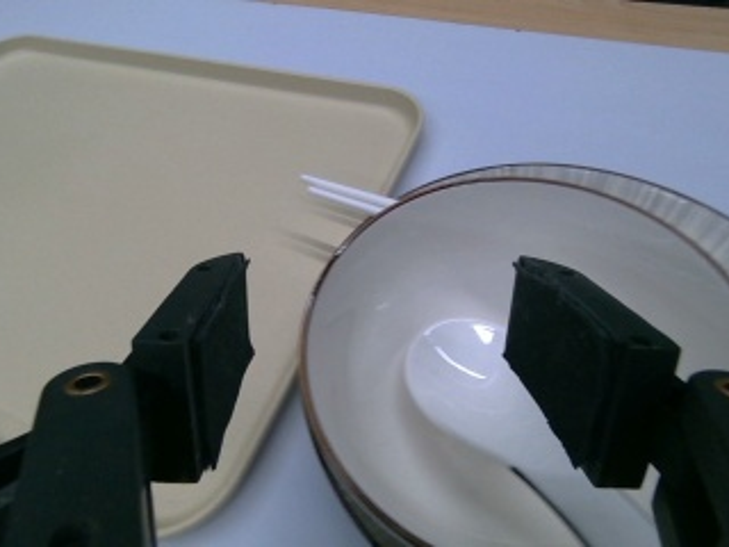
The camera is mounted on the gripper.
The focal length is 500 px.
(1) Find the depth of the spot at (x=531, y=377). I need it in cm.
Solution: 10.3 centimetres
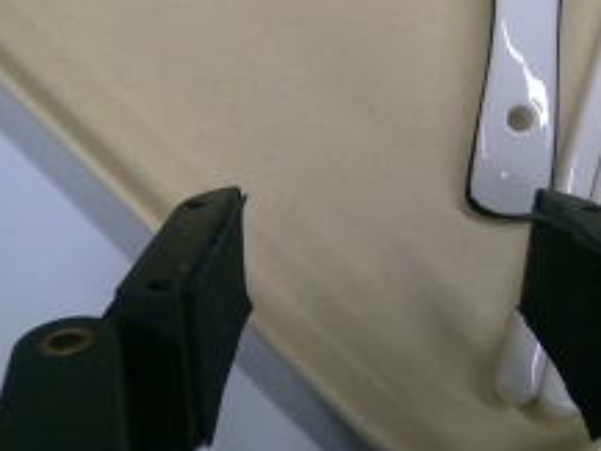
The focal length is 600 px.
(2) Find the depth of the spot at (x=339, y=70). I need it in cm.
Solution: 18.0 centimetres
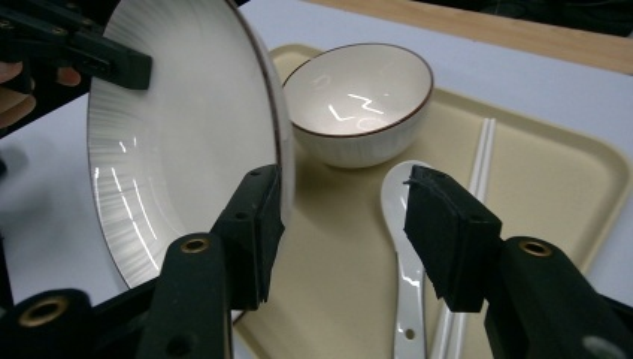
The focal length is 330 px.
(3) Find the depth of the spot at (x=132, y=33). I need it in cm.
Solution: 22.8 centimetres
